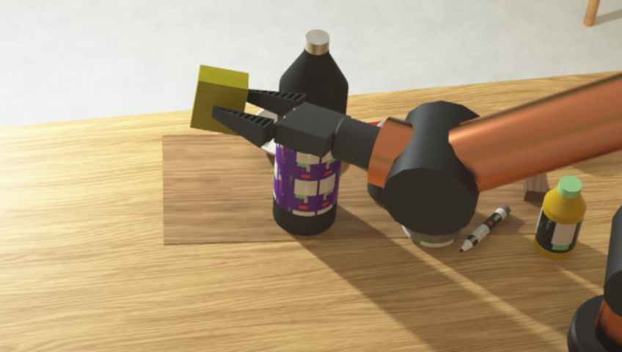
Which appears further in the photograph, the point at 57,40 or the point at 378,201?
the point at 57,40

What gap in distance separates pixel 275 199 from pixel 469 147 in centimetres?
41.0

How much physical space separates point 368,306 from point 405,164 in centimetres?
32.9

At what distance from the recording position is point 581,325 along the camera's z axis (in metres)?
1.671

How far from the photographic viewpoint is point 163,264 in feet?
5.741

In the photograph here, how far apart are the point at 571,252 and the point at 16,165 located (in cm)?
77.9

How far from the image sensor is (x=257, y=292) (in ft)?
5.657

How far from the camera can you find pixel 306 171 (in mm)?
1710

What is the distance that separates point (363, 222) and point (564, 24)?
1.676 metres

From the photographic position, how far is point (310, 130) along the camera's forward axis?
149.8cm

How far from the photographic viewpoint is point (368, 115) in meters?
1.979

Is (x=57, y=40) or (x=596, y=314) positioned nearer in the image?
(x=596, y=314)

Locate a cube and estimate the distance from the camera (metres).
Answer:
(218,94), 1.532 metres

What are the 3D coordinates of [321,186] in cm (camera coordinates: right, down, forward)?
(1.4, 1.4, 173.5)

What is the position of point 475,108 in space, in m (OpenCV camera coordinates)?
(0.249, -0.102, 2.003)

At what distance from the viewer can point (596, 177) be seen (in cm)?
191.3

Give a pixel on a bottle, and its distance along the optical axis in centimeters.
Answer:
(301,171), 171.2 centimeters

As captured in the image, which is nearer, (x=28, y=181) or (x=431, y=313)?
(x=431, y=313)

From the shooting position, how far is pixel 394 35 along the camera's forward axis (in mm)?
3266
